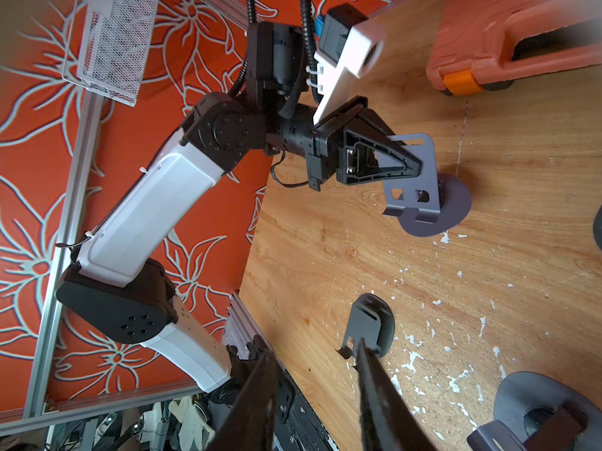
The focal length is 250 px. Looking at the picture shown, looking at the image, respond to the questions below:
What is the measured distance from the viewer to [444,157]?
13.10 inches

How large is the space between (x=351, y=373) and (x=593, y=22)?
0.476 meters

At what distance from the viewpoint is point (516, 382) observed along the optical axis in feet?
0.779

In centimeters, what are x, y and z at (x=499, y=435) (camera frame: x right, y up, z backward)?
(15.8, -15.6, -19.4)

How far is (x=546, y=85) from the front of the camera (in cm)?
25.1

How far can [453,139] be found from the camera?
32.5cm

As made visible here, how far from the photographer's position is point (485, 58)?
255 millimetres

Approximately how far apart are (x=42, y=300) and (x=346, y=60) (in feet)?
2.619

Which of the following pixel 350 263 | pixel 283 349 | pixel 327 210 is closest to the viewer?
pixel 350 263

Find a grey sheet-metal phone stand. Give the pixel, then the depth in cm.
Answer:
(408,205), 30.9 cm

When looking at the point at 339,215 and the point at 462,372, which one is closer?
the point at 462,372

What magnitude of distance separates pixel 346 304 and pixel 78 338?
27.11 inches

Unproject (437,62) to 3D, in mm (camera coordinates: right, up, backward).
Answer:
(170, 189, -300)

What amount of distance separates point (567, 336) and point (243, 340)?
68.2 cm

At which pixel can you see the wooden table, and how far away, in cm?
(529, 136), 25.7 cm

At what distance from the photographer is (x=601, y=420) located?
0.193 meters

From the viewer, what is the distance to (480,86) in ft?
0.941

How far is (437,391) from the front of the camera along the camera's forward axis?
0.297m
